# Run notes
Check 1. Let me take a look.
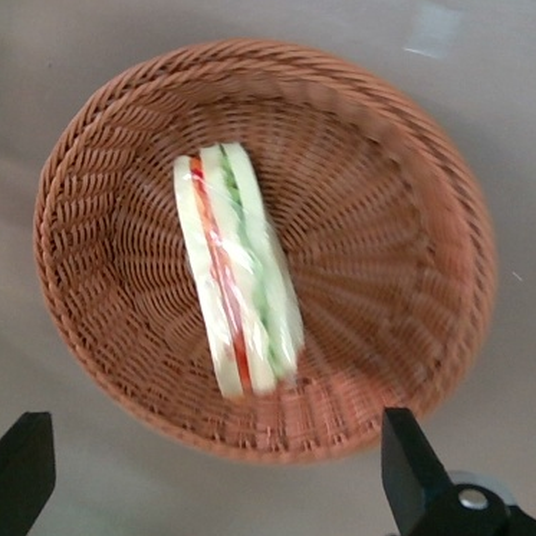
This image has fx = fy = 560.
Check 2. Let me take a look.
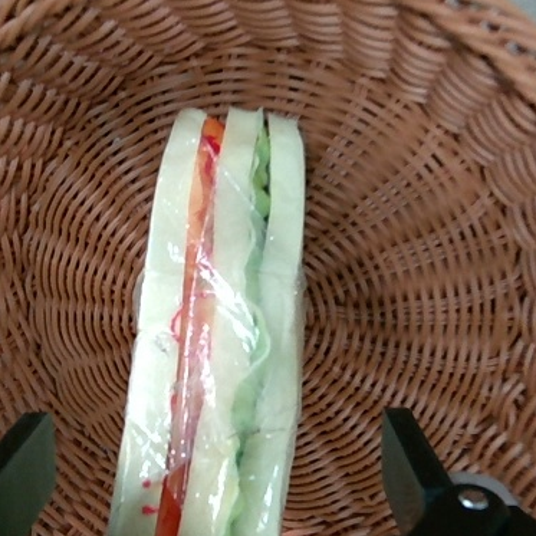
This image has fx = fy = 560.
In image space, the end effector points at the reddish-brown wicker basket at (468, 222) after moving up.
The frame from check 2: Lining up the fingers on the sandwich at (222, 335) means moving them 2 mm right and 16 mm up.
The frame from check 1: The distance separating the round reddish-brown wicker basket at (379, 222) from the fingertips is 238 mm.
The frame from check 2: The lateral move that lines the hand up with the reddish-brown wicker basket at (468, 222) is 96 mm right.
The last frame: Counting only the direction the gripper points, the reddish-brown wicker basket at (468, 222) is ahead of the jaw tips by 63 mm.
